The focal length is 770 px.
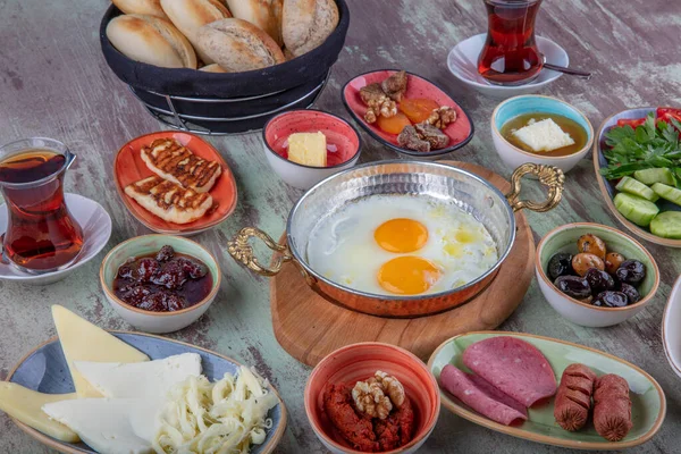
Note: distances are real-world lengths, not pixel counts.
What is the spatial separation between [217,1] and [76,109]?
0.67 m

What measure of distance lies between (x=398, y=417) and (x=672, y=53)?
6.97 feet

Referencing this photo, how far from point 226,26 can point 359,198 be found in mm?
730

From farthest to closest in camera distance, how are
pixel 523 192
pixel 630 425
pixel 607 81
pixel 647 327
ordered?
pixel 607 81
pixel 523 192
pixel 647 327
pixel 630 425

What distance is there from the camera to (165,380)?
167cm

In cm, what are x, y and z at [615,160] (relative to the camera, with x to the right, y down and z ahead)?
(84, -20, 234)

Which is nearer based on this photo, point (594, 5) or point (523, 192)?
point (523, 192)

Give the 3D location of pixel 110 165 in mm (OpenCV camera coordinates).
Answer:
(-770, -207, 2568)

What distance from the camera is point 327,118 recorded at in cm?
250

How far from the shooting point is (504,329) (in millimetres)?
1980

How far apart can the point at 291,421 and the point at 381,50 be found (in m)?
1.78

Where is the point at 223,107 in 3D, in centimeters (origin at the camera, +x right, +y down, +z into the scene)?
(-38, -38, 246)

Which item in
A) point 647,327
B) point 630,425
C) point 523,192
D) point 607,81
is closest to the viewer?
point 630,425

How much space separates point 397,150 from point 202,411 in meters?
1.17

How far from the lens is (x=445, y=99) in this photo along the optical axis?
2643 millimetres

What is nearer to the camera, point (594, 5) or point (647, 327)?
point (647, 327)

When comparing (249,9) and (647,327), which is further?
(249,9)

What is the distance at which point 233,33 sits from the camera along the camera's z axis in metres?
2.43

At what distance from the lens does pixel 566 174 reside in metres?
2.45

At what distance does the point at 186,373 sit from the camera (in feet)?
5.54

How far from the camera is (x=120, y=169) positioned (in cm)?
239

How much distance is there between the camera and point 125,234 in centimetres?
228

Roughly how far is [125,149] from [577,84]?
164 centimetres
